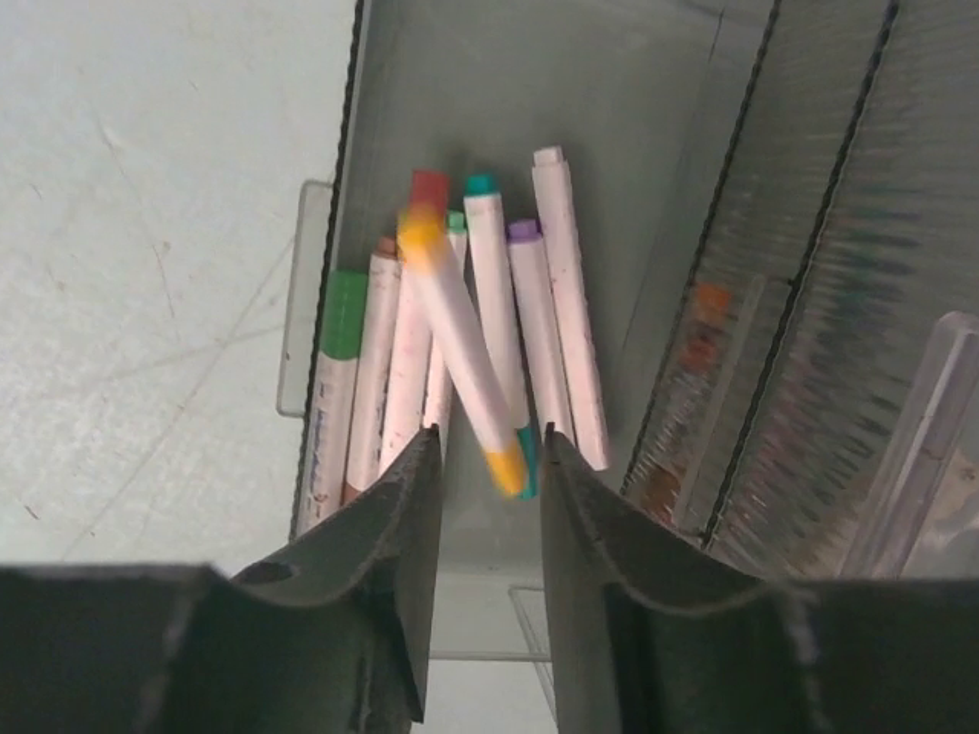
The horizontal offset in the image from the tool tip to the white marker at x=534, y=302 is 0.015 m right.
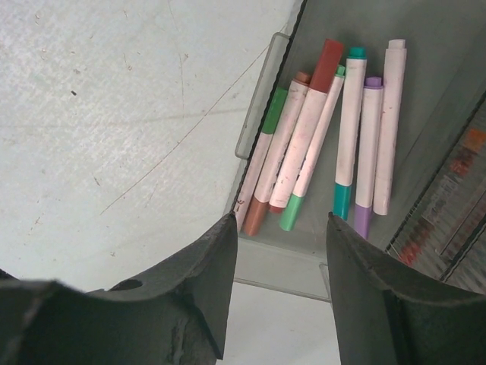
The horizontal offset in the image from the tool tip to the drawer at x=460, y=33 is 0.120 m right.
